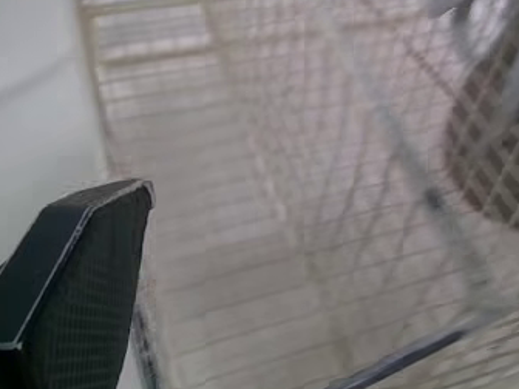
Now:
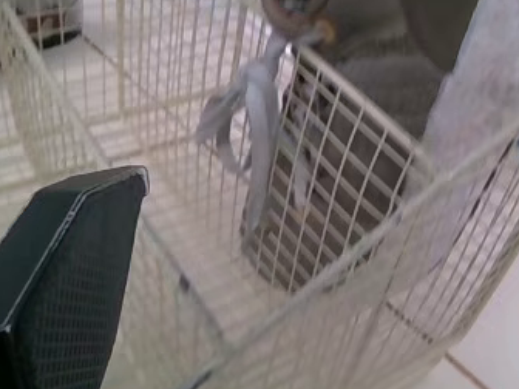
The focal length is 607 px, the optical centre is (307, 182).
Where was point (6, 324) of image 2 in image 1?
on the gripper
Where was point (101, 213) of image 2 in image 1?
on the gripper
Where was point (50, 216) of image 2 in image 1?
on the gripper
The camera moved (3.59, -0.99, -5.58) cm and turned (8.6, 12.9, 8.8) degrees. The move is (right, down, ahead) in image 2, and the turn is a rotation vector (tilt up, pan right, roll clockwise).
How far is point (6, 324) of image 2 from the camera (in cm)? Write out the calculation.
Match in image 1: it moves with the camera, so can't triangulate
Depth ~ 5.8 cm
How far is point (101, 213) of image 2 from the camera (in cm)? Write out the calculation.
Match in image 1: it moves with the camera, so can't triangulate
Depth ~ 8.1 cm
